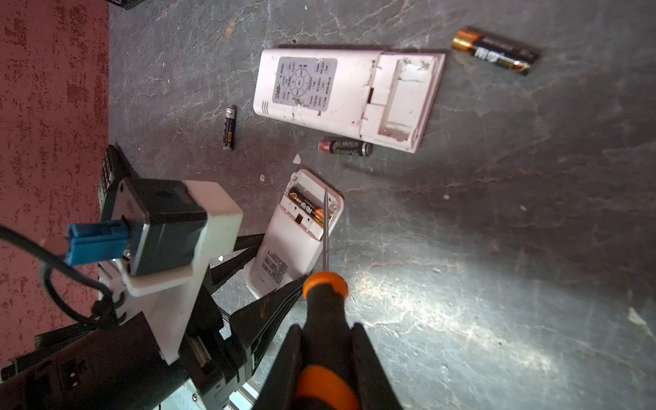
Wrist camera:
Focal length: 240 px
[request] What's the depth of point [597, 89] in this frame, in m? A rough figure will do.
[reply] Approximately 0.12 m.
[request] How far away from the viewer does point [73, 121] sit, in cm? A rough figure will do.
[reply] Its depth is about 48 cm.
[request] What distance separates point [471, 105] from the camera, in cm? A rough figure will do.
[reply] Its depth is about 15 cm.
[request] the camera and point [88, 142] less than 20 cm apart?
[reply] No.
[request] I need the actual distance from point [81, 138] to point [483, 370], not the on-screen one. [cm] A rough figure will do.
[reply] Estimated: 74 cm.
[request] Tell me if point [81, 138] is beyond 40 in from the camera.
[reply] No.
